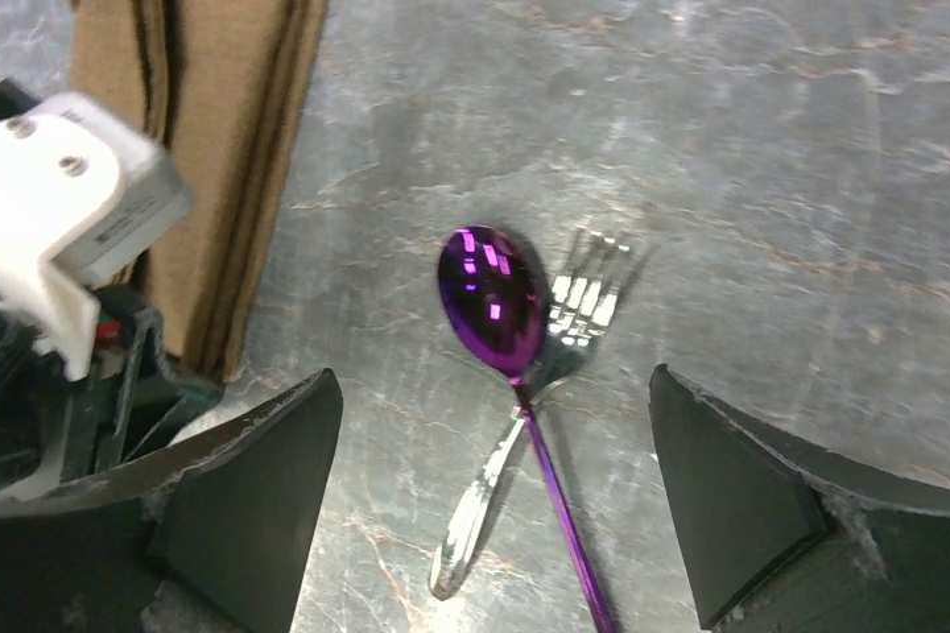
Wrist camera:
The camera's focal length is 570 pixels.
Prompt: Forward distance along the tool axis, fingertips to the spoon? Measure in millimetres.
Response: 47 millimeters

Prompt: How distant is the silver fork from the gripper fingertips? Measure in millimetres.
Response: 68 millimeters

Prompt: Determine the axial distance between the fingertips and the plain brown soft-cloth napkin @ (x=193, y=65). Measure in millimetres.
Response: 189 millimeters

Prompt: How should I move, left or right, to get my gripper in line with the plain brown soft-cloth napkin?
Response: Left

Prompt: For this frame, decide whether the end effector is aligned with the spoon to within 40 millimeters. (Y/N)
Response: Y

